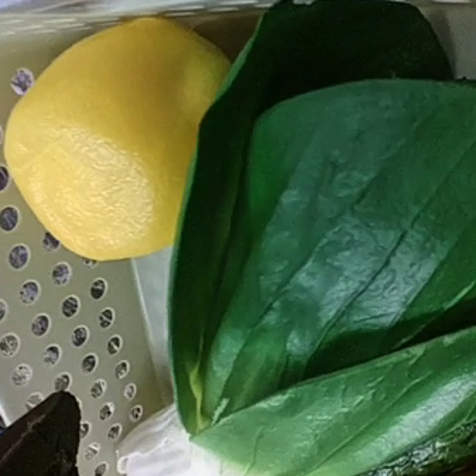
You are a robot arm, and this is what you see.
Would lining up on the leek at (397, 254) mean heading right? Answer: yep
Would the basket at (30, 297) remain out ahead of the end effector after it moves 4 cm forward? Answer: yep
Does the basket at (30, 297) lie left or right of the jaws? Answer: It's left for the basket at (30, 297).
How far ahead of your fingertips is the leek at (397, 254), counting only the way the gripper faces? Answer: It's 0.011 m.
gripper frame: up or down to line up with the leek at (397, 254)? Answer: You'd move up.
